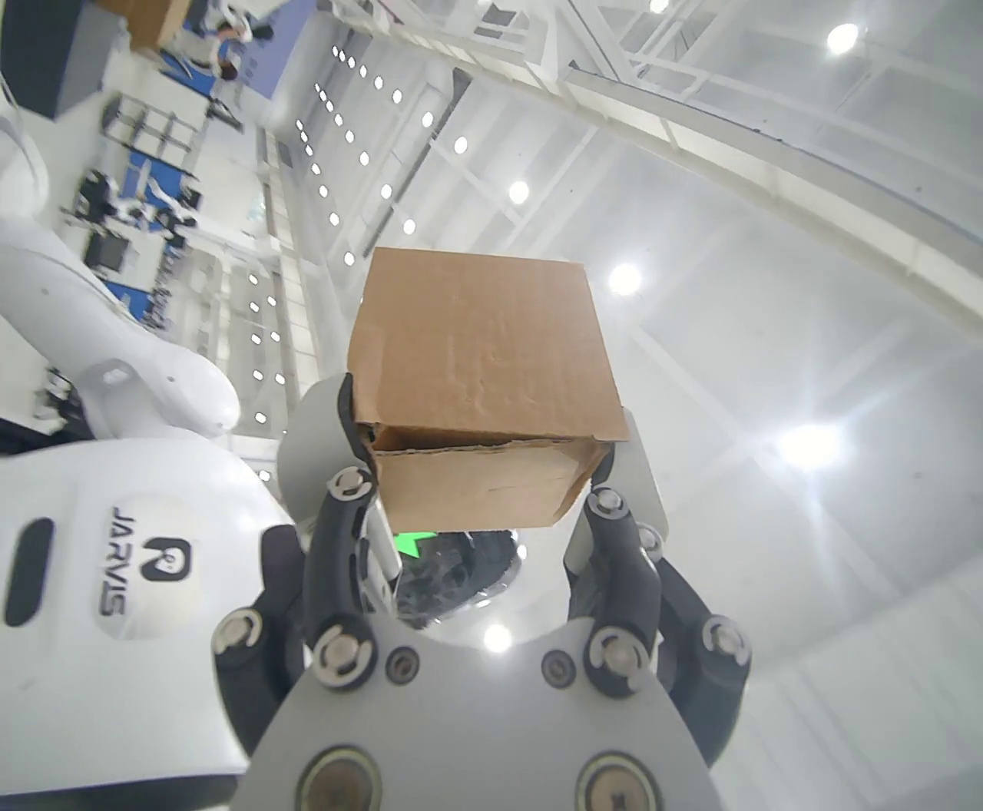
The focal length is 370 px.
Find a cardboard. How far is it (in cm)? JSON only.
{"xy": [489, 406], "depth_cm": 10.3}
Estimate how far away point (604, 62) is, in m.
5.83
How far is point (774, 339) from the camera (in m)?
5.11
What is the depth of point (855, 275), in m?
4.38
